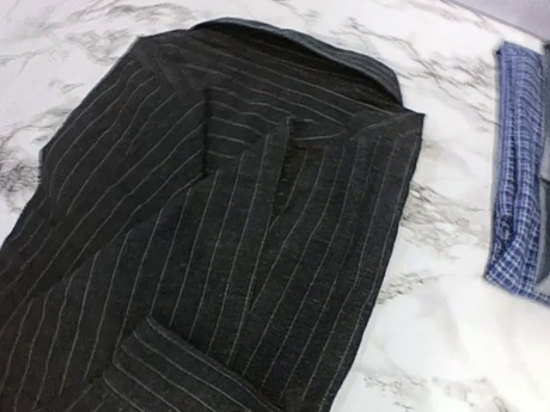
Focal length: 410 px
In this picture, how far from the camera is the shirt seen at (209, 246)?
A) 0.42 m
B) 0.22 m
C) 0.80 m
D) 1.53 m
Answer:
B)
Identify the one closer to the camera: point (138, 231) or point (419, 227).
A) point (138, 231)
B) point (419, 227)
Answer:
A)
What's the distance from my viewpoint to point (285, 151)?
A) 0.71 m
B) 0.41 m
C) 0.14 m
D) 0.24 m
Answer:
D)
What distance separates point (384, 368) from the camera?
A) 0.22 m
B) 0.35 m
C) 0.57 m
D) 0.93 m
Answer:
A)
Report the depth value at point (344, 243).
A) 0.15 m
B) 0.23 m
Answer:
B)
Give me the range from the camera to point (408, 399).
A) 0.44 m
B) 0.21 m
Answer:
B)
